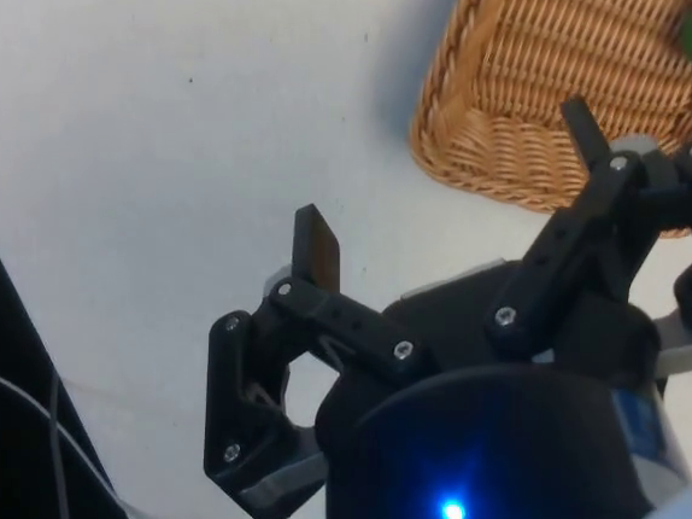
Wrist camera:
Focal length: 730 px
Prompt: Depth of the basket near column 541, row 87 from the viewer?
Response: From the lens, the basket near column 541, row 87 is about 17.3 in away.

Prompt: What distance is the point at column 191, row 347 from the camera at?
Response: The distance between the lens and the point at column 191, row 347 is 24.7 in.

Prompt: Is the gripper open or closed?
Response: The gripper is open, with its fingers spread apart.

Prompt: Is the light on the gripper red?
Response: No, the glowing light on the gripper is blue.

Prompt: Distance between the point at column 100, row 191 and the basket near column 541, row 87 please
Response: The direct distance between the point at column 100, row 191 and the basket near column 541, row 87 works out to 12.1 in.

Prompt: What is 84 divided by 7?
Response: It's 12.

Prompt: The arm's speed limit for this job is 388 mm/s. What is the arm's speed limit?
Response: The arm's speed limit is 388 mm/s.

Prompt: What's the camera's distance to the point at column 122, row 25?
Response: The distance between the lens and the point at column 122, row 25 is 17.5 in.

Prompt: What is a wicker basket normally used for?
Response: It is normally used for holding or carrying things such as food or household items.

